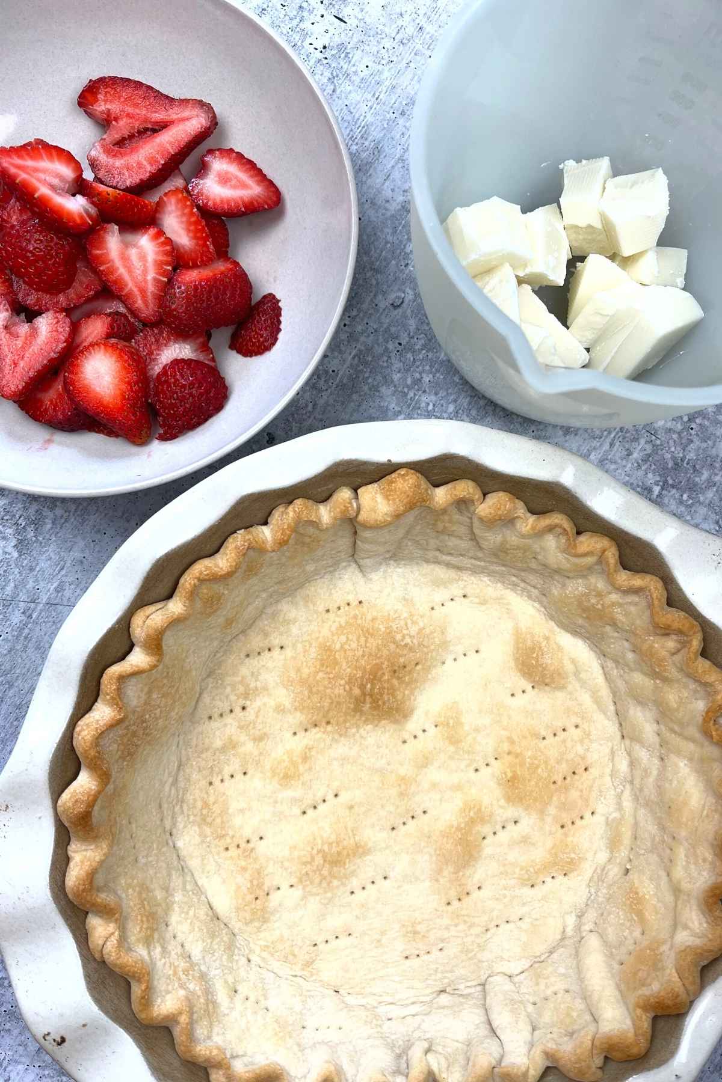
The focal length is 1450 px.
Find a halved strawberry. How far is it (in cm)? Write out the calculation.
Location: (142, 131)
Edge pixels: (80, 107), (207, 137)
Size in pixels = √((207 - 80)² + (137 - 107)²) = 130 px
True size ≈ 4.5 cm
Depth = focal length · true size / size in pixels = 1450 · 4.5 / 130 = 50.2 cm
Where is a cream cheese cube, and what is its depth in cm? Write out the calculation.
Location: (644, 331)
Edge pixels: (595, 368), (691, 294)
Size in pixels = √((691 - 595)² + (368 - 294)²) = 121 px
True size ≈ 4.0 cm
Depth = focal length · true size / size in pixels = 1450 · 4.0 / 121 = 47.9 cm
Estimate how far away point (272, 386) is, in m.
0.506
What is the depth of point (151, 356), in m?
0.503
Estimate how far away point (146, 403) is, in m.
0.497
